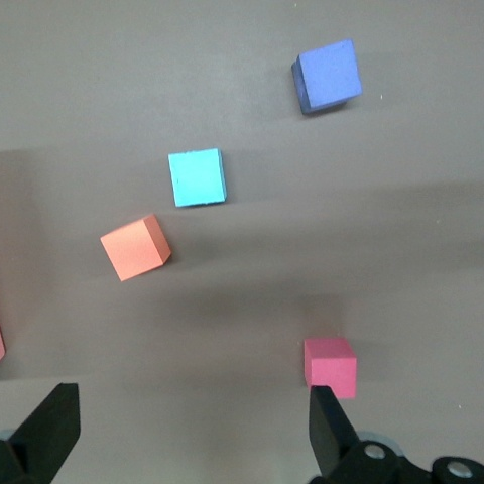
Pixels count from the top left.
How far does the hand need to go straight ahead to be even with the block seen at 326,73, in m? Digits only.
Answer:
0.277
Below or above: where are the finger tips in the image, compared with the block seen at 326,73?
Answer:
below
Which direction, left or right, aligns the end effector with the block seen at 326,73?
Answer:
right
